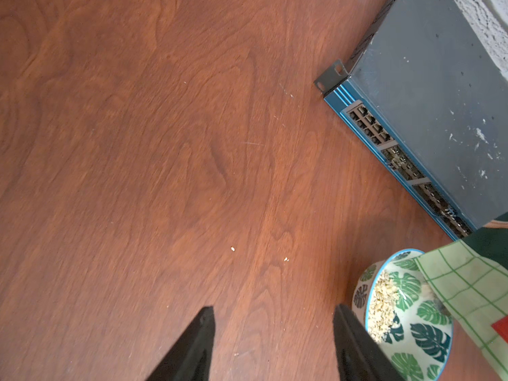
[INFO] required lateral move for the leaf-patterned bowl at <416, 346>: right
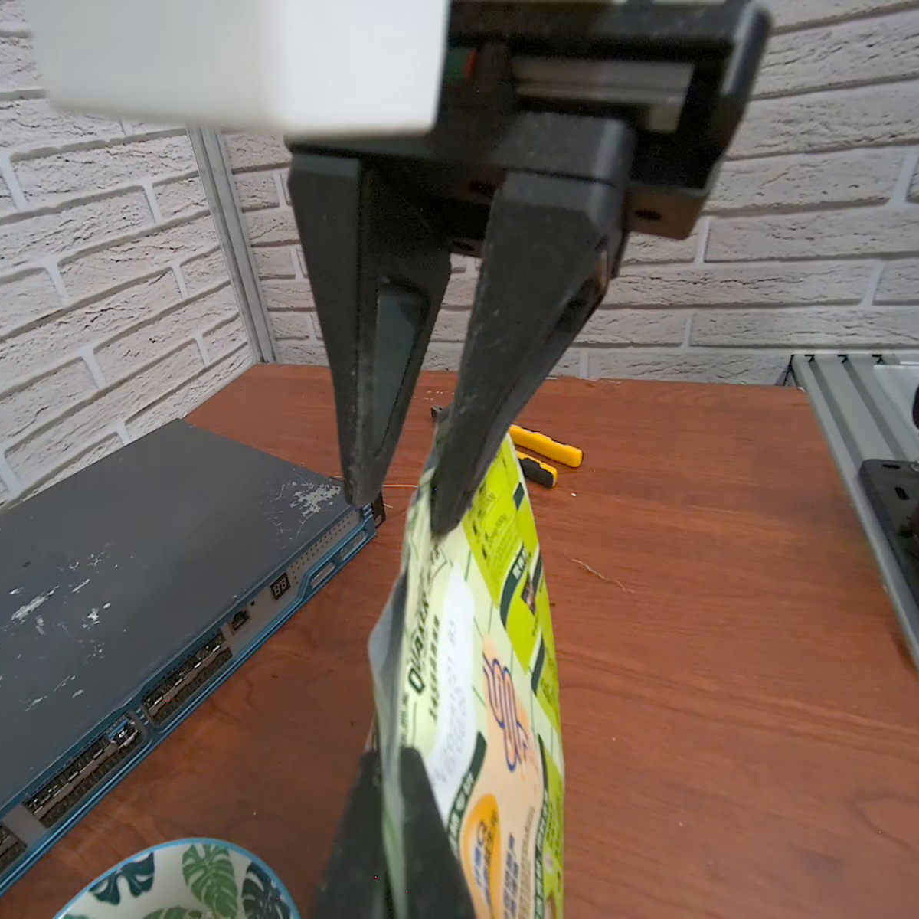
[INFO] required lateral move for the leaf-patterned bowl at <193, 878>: left
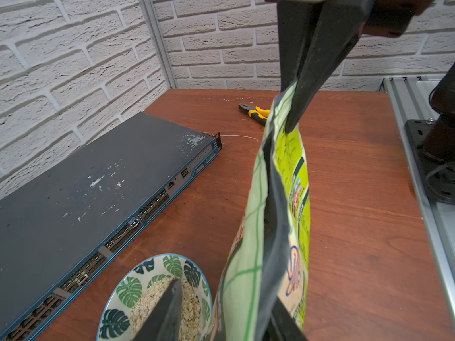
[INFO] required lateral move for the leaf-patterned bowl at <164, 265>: left
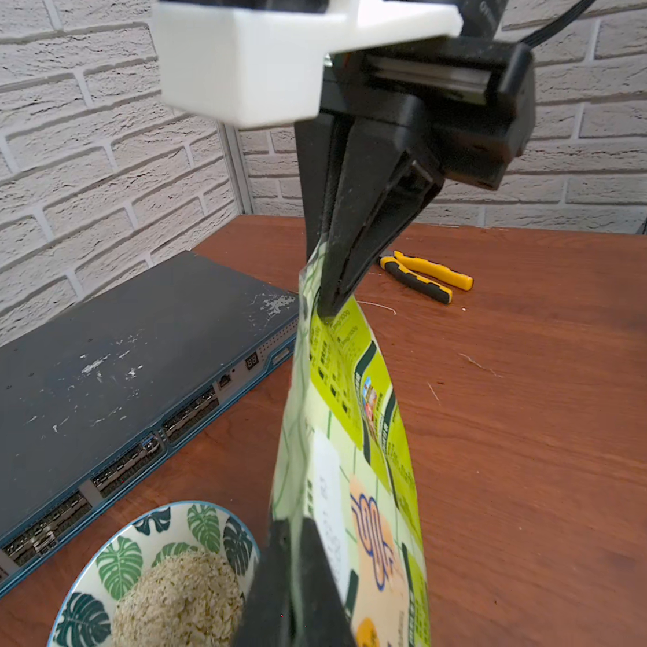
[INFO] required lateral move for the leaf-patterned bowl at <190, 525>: left
